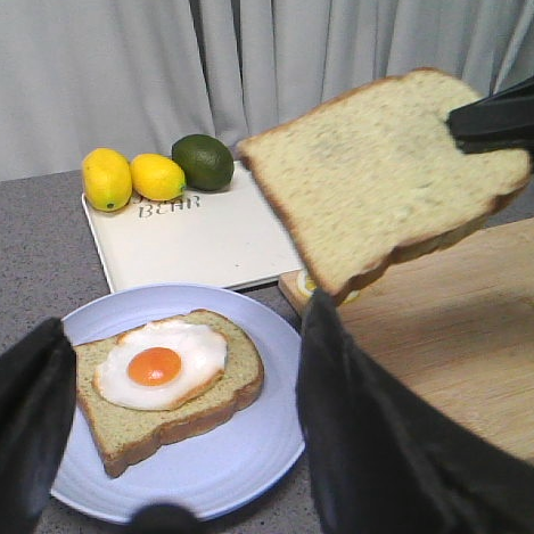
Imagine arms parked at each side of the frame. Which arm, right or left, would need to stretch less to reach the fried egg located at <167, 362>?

Left

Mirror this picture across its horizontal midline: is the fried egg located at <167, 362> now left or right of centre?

Left

